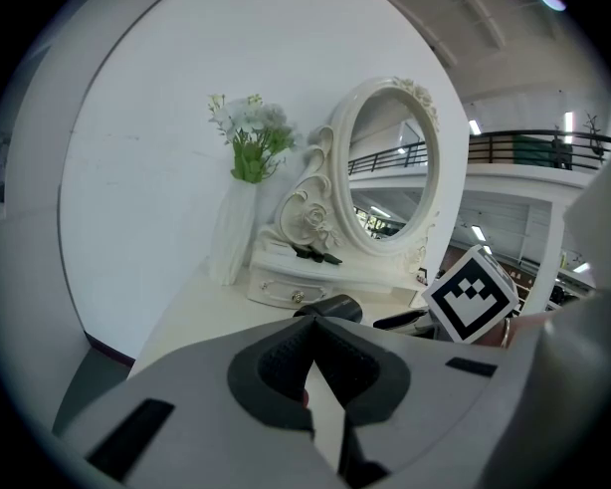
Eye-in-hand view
Which of the two, the spot at pixel (377,128) or the hair dryer at (330,307), is further from the camera? -> The spot at pixel (377,128)
From the camera, how far is the spot at pixel (312,128)? -> 34.3 centimeters
Which is closer: the spot at pixel (188,220), the spot at pixel (381,305)? -> The spot at pixel (188,220)
Give the depth of the spot at pixel (299,289) relative to the camera. -> 28.1 centimeters
is the spot at pixel (308,310) nearer to camera compared to the spot at pixel (214,151)
Yes or no? -> Yes
